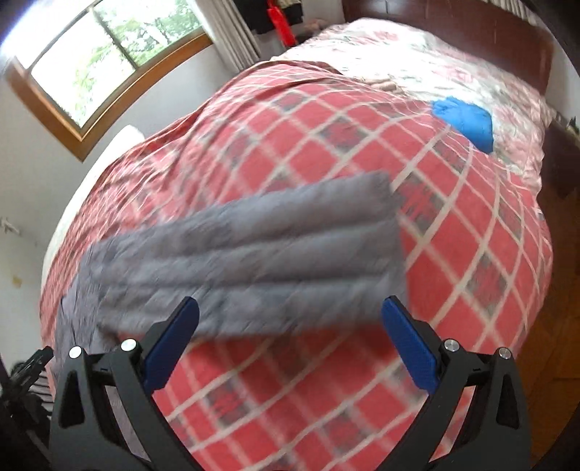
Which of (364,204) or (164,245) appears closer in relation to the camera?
(364,204)

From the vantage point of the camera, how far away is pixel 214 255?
0.233 meters

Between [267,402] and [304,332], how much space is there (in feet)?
0.276

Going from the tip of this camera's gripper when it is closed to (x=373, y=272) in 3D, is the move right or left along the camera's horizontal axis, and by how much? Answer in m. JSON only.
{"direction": "right", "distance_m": 0.060}

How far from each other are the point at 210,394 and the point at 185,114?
1992 millimetres

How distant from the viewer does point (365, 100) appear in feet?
0.800

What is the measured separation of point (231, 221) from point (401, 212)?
16.4cm

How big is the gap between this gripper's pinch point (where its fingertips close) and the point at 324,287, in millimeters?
47

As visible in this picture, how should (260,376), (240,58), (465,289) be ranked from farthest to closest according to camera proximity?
(240,58) → (260,376) → (465,289)

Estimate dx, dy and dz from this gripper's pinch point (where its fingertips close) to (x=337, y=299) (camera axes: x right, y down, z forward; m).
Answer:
(0.034, 0.009, 0.032)

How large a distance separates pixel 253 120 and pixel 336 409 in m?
0.345

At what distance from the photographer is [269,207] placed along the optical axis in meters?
0.202

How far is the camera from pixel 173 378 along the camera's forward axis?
0.199 meters

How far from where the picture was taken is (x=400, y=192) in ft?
0.584

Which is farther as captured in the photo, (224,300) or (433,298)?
(224,300)

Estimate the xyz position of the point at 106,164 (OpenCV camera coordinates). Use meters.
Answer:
(-0.741, -0.298, 0.635)

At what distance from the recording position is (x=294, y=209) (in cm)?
18.9

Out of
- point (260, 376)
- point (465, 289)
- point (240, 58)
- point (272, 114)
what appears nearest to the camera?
point (465, 289)

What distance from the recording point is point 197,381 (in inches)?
7.64

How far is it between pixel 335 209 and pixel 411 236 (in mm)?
69

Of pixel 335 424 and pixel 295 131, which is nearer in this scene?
pixel 335 424

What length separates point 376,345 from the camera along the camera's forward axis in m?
0.168

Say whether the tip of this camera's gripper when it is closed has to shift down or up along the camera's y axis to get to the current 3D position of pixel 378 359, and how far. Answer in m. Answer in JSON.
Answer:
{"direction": "down", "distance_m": 0.068}

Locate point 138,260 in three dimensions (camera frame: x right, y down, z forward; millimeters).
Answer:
(-228, 33, 280)

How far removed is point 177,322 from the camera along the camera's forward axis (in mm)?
89

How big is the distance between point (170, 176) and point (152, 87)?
1605mm

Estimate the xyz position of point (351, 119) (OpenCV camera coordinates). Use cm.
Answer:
(7.0, -13.5, 22.2)
